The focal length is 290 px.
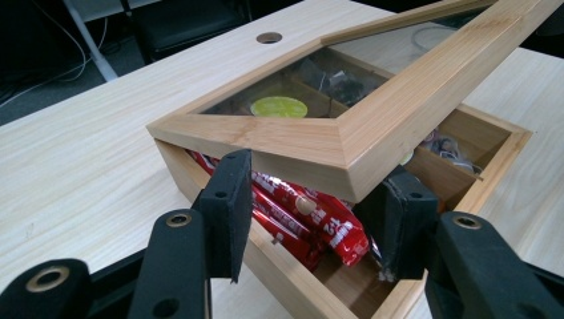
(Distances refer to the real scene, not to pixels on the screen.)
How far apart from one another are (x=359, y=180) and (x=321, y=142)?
17mm

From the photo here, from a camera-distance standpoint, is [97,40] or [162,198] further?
[97,40]

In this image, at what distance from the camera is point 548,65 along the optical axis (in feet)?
1.42

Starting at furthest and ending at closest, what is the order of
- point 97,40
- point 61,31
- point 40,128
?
point 97,40, point 61,31, point 40,128

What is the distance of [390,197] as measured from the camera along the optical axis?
76 millimetres

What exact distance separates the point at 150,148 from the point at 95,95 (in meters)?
0.18

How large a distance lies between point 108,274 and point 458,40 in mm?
159

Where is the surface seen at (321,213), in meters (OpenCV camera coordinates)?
(0.026, 0.035, 0.189)

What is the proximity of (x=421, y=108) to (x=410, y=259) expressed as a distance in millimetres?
45

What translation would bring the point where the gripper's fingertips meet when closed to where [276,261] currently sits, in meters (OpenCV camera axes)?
(-0.013, 0.053, 0.059)

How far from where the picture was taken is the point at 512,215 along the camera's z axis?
26.7 cm

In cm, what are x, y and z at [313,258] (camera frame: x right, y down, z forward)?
(2.1, 6.8, 19.8)

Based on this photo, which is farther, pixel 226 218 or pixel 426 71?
pixel 426 71

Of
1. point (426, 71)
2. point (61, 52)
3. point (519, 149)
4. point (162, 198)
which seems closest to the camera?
point (426, 71)

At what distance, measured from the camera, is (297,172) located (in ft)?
0.30

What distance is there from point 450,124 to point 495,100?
17.6cm

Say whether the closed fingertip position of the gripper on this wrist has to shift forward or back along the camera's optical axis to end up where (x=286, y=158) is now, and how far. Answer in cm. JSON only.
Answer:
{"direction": "back", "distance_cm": 2.2}

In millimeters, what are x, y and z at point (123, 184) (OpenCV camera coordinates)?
(-175, 27, 317)

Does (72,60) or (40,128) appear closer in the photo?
(40,128)

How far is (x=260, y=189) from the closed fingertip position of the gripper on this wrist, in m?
0.10

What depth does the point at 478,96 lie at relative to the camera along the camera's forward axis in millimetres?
392

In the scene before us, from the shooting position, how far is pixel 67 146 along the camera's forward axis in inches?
14.31

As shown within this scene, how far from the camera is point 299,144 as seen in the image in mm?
93

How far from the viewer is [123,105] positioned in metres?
0.42

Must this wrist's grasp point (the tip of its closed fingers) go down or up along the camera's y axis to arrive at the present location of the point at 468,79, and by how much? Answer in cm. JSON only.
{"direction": "up", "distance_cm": 3.7}

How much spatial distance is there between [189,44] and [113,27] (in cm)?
129.4

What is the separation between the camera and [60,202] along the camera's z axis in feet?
1.00
